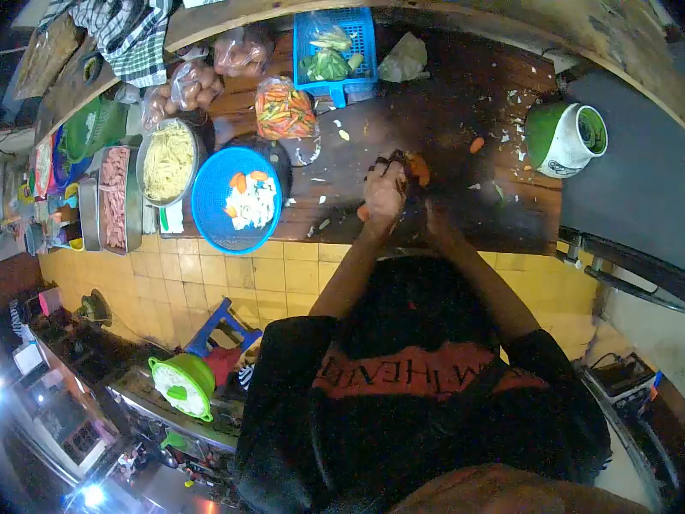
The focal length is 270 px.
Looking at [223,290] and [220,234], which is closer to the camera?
[220,234]

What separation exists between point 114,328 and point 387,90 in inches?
112.24

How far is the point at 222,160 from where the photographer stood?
0.534 m

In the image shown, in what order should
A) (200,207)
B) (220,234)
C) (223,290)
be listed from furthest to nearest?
(223,290)
(220,234)
(200,207)

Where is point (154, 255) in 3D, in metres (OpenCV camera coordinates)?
(-1.360, -0.011, 1.566)

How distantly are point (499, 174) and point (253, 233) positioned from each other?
622mm

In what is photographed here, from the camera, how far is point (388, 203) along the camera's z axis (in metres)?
0.487

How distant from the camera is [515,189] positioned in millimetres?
541

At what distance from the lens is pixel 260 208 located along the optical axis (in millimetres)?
613

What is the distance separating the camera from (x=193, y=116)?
0.562 meters

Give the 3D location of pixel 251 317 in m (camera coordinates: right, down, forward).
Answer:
(-0.565, 0.376, 1.550)

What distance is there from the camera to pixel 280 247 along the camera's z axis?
1.469 metres

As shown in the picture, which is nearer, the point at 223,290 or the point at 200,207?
the point at 200,207

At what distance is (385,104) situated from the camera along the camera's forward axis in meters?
0.522

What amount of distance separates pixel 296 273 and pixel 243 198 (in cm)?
88.8

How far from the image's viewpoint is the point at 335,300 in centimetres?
41.1

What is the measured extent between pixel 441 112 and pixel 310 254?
105.5 centimetres

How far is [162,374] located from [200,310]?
672 mm

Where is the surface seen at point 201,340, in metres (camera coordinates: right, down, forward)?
(-0.783, 0.465, 1.271)

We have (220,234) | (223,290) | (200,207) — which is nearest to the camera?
(200,207)

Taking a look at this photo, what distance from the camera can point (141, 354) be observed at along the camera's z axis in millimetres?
1316

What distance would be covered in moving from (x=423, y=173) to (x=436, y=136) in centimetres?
9.3
